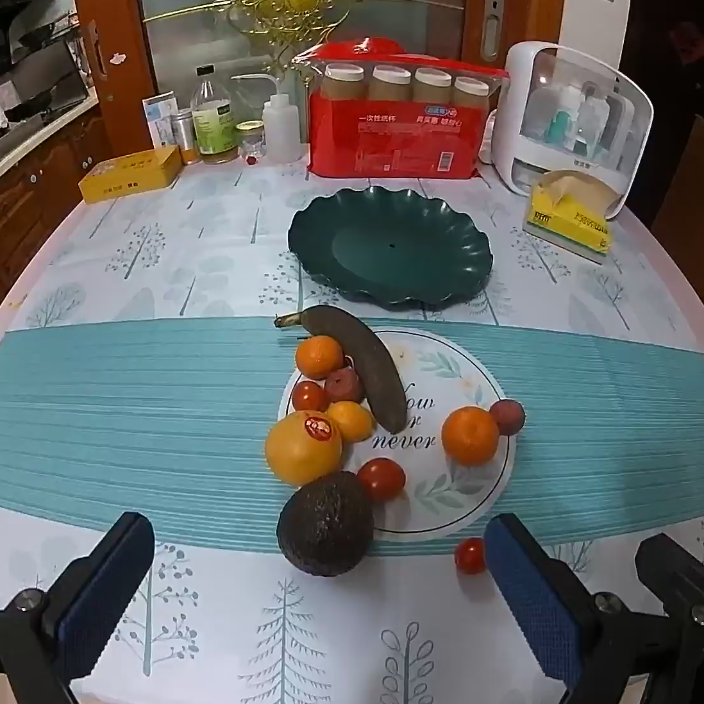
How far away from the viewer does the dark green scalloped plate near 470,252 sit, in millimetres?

422 millimetres.

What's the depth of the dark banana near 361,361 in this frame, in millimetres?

319 millimetres.

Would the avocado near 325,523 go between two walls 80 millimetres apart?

Yes.

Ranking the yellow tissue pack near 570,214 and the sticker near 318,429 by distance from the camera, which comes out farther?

The yellow tissue pack.

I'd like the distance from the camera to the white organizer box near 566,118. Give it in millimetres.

443 millimetres.

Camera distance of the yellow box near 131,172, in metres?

0.542 metres.

